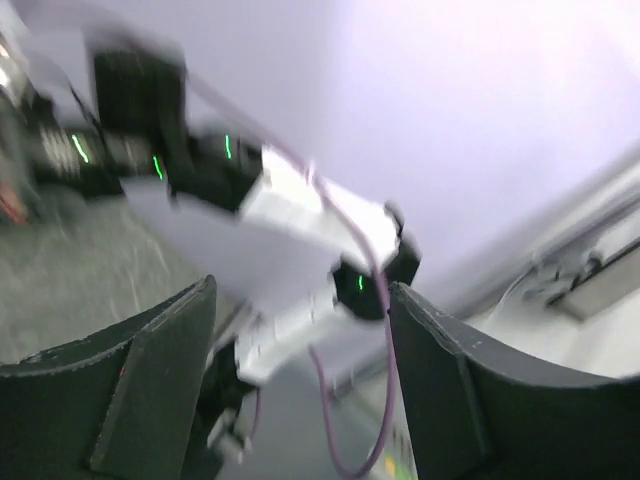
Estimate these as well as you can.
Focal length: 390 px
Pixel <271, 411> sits 78.6 cm from the camera.
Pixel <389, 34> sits 65.4 cm from the camera.
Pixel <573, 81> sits 61.0 cm from the camera.
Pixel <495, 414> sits 6.1 cm from the camera.
